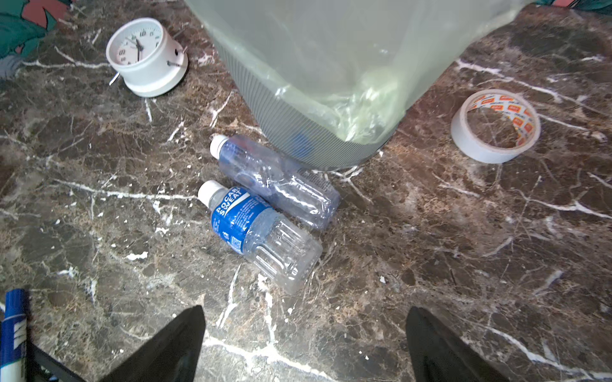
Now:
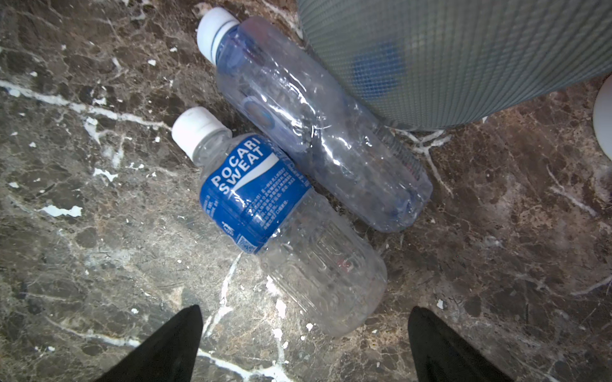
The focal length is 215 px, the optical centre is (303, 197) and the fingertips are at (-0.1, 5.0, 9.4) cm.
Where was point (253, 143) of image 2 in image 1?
[236, 189]
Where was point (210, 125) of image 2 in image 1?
[216, 187]
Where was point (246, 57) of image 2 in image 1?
[235, 154]
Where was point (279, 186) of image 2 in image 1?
[249, 206]
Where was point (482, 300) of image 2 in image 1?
[414, 272]
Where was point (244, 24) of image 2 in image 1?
[230, 139]
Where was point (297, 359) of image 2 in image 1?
[284, 338]
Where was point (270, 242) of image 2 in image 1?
[247, 236]
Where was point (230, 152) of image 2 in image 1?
[225, 195]
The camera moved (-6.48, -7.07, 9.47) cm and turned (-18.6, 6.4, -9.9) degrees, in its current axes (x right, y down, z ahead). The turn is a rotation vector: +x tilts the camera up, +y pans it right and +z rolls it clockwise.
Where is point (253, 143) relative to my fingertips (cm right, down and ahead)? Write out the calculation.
Same point in image 1: (236, 189)
Lens distortion: small
With the camera's turn undone = (236, 189) rotated by (18.6, -6.4, 9.9) degrees = (211, 98)
Shift in y = 98 − 143 = -45 px
Pixels from centre = 98 − 197 = -99 px
Depth = (focal length × move down − pixels from centre × move ahead) / shift = (215 × (-7.07) − (-99) × 9.47) / (-45) = (-1520.05 − (-937.53)) / (-45) = -582.52 / (-45) = 12.9 cm
Right of the camera ≈ -3.0 cm
Down from the camera ≈ -3.0 cm
Offset = (right, down, depth) − fingertips = (-3.0, -3.0, 12.9) − (-0.1, 5.0, 9.4) = (-2.9, -8.0, 3.5) cm
Would the fingertips close on that exact spot? no
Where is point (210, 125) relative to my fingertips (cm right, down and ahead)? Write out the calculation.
Same point in image 1: (216, 187)
Lens distortion: small, but non-square pixels can throw off triangulation
Depth by eye ≈ 13.7 cm
Right of the camera ≈ -5.9 cm
Down from the camera ≈ -4.3 cm
Offset = (right, down, depth) − fingertips = (-5.9, -4.3, 13.7) − (-0.1, 5.0, 9.4) = (-5.8, -9.3, 4.3) cm
Would the fingertips close on that exact spot? no
